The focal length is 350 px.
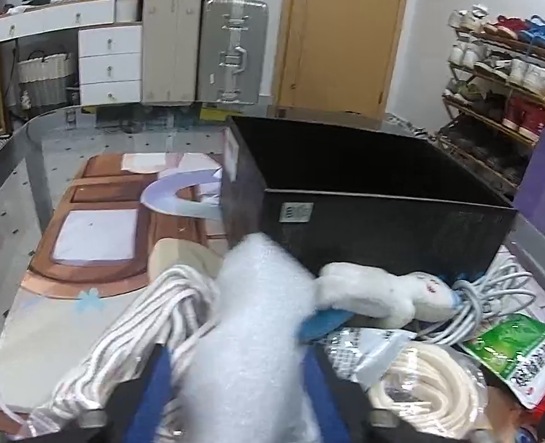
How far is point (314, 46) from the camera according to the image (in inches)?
88.34

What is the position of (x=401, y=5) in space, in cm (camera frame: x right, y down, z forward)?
(99.9, -165.3, 215.0)

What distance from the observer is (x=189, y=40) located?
1625 mm

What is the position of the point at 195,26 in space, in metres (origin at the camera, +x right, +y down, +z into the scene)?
(-0.374, -1.031, 1.590)

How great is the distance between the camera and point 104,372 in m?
0.12

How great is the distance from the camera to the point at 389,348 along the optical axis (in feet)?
0.43

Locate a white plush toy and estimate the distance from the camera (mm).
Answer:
(377, 291), 145 mm

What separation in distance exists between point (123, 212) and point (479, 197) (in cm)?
26.2

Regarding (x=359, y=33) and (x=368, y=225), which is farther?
(x=359, y=33)

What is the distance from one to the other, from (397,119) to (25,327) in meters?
2.66

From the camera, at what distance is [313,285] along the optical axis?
14.5 centimetres

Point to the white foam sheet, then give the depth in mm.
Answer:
[250,338], 112 mm

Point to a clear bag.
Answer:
(122, 338)

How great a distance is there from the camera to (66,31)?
154.8cm

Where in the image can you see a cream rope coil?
(431, 389)

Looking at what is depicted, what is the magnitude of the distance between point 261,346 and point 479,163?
1.75m

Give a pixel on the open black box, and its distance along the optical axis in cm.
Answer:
(384, 201), 15.8 cm

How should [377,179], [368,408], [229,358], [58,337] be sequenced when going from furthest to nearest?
[377,179]
[58,337]
[229,358]
[368,408]

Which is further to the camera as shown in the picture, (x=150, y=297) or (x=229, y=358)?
(x=150, y=297)

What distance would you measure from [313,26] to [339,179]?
2311 mm

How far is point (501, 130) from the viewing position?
4.398 feet

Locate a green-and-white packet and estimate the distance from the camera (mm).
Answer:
[519,358], 149 mm

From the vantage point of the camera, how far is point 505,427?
0.434ft
